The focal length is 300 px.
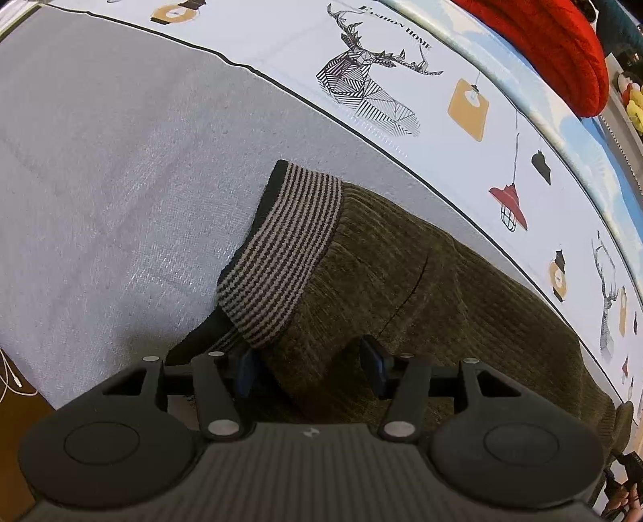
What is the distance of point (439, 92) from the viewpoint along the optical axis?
319 millimetres

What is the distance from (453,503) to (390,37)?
0.47 m

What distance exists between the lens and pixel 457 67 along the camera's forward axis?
0.35 metres

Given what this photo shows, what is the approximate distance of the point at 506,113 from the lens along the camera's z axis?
1.204 ft

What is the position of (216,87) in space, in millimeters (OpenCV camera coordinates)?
(-91, -169, 231)

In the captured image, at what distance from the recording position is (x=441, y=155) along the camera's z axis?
0.951 ft

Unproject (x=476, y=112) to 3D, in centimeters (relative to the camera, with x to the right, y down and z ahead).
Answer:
(22.9, -22.1, 33.5)

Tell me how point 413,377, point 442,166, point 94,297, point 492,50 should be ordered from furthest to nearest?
point 492,50 > point 442,166 > point 94,297 > point 413,377

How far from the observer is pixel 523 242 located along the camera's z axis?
1.008 ft

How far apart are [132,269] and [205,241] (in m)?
0.06

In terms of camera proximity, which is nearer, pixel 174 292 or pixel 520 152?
pixel 174 292

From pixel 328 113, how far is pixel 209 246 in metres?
0.17

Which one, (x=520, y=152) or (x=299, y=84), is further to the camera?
(x=520, y=152)

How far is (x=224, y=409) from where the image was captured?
67 millimetres

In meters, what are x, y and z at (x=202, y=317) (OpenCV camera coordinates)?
(-0.076, 0.033, 0.193)

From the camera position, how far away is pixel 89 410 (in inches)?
2.12

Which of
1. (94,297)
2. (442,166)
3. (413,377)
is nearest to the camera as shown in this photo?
(413,377)

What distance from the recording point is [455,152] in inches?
11.77

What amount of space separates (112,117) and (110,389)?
0.25m

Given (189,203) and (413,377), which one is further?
(189,203)

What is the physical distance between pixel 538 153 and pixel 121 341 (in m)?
0.61

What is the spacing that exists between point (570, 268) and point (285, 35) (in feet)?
1.69

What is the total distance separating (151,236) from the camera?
19.4 centimetres
